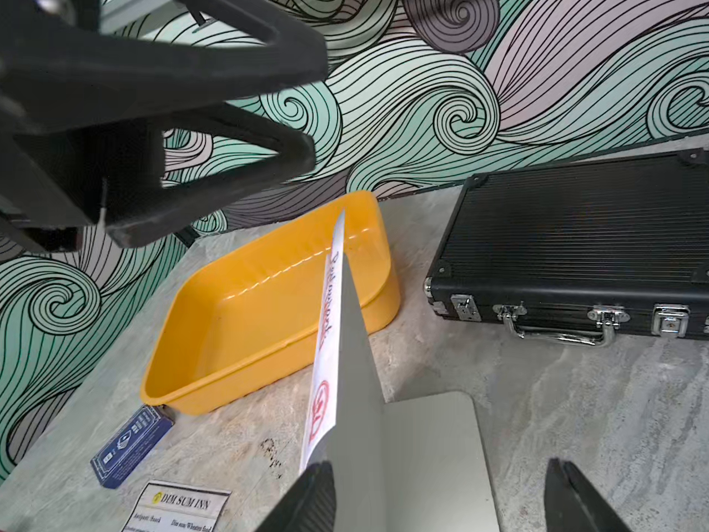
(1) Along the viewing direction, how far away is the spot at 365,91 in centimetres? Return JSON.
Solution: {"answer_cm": 62.6}
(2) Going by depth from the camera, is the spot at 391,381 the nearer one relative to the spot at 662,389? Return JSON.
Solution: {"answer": false}
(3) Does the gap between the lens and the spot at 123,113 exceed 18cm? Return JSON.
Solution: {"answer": false}
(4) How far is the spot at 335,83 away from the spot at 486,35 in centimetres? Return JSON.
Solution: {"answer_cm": 25.0}
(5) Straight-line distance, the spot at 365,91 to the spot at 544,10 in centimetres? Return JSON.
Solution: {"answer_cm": 28.8}
